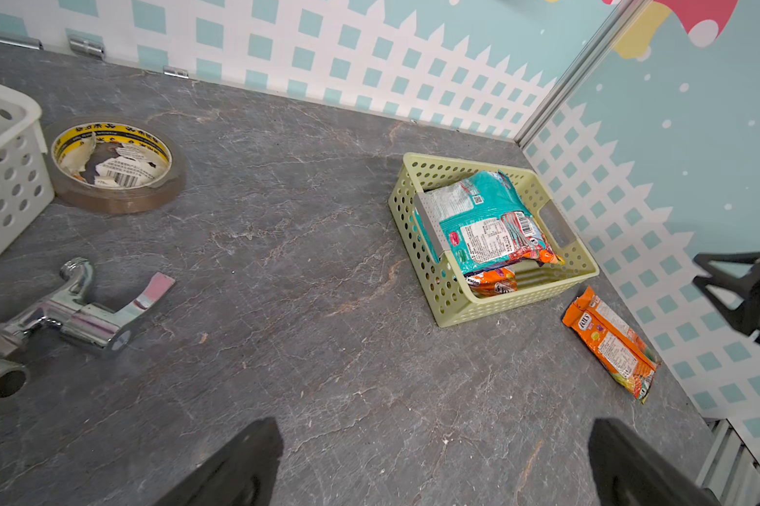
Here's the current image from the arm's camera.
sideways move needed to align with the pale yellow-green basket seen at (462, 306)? right by 3.7 centimeters
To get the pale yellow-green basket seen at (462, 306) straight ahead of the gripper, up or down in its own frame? down
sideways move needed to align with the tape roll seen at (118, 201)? left by 27.4 centimeters
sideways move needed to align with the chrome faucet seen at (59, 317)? left by 25.1 centimeters
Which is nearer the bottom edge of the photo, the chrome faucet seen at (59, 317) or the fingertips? the fingertips
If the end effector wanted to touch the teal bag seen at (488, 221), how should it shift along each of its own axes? right by 7.8 centimeters, down by 6.6 centimeters and forward by 33.4 centimeters
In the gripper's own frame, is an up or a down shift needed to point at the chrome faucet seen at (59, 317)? down
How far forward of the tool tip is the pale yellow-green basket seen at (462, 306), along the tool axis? 23.4 centimeters
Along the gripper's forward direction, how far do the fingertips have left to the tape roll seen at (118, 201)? 21.5 centimeters
